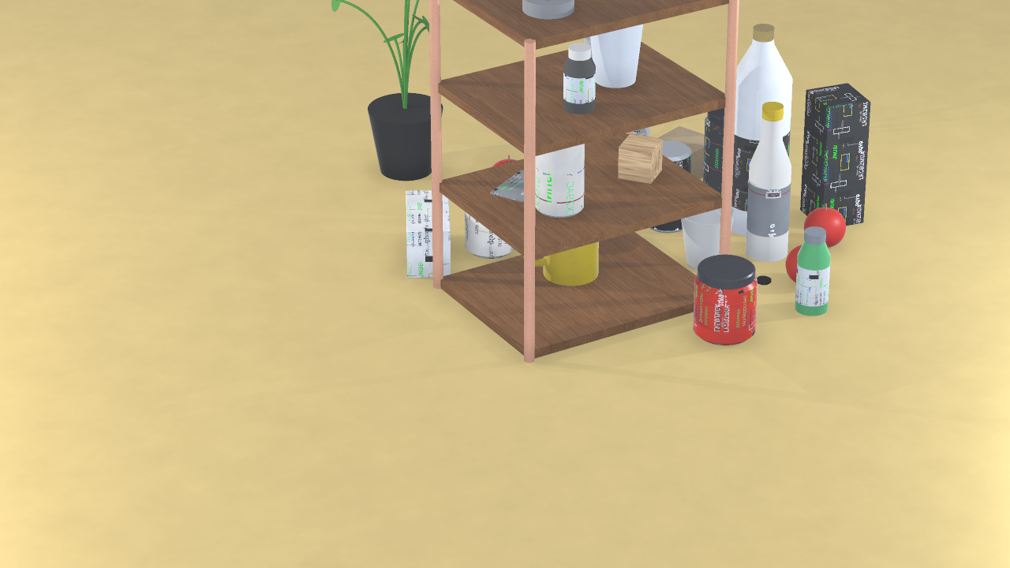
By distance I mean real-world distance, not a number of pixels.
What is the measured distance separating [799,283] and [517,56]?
0.972m

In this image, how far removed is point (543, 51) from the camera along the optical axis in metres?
4.975

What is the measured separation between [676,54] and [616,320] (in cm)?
95.7

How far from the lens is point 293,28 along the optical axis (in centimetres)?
506.6

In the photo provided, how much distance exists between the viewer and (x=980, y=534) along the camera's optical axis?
12.022ft

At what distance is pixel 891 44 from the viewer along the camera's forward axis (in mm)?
4999

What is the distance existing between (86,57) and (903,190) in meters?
1.381

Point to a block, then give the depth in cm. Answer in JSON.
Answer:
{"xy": [640, 158], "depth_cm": 414.3}

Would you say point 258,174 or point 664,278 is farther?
point 258,174

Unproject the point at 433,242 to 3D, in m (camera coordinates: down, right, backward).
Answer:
(-0.058, -0.100, -4.203)

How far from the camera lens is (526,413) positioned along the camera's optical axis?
392.4 centimetres

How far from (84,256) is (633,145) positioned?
0.814m

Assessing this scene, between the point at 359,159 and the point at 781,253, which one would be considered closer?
the point at 781,253

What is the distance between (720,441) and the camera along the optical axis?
3861 millimetres

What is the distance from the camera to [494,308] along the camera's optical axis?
4.153 m

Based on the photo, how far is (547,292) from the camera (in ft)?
13.760

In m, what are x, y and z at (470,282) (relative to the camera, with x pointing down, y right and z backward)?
(-0.003, -0.048, -4.222)

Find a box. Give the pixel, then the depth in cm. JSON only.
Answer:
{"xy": [836, 151], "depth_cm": 433.9}
